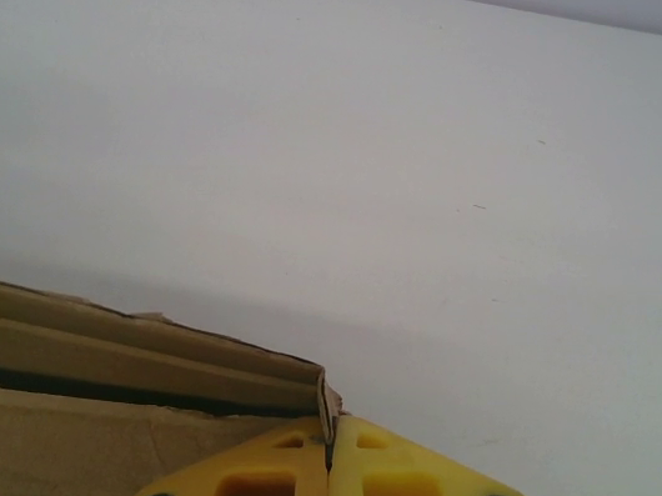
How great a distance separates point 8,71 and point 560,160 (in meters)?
0.41

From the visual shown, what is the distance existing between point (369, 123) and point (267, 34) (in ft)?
0.46

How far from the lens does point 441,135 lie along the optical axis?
14.36 inches

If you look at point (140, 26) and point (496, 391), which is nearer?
point (496, 391)

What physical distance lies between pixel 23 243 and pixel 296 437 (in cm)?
23.3

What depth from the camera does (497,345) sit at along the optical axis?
0.823ft

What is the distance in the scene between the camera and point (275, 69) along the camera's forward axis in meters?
0.39

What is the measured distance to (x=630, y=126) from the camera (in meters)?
0.41

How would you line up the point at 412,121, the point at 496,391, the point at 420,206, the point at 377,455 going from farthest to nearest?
the point at 412,121
the point at 420,206
the point at 496,391
the point at 377,455

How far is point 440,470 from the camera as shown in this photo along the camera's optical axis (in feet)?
0.23

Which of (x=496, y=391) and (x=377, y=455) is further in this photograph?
(x=496, y=391)

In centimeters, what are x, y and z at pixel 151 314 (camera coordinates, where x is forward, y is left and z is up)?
(23.2, 8.6, -3.2)

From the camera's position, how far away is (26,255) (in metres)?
0.25

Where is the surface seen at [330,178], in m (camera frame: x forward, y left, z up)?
(0.319, 0.000, 0.045)

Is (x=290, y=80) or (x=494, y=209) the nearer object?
(x=494, y=209)

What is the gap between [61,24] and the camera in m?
0.40

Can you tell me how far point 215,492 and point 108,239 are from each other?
227 millimetres

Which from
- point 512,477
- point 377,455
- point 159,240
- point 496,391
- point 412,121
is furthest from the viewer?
point 412,121

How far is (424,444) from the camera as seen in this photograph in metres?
0.21

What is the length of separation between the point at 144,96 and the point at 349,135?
0.15 meters

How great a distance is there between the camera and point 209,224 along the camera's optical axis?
27.9cm

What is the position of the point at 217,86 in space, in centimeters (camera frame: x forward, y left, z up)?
(36.8, 8.5, 12.0)

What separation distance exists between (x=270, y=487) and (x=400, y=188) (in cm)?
26.6
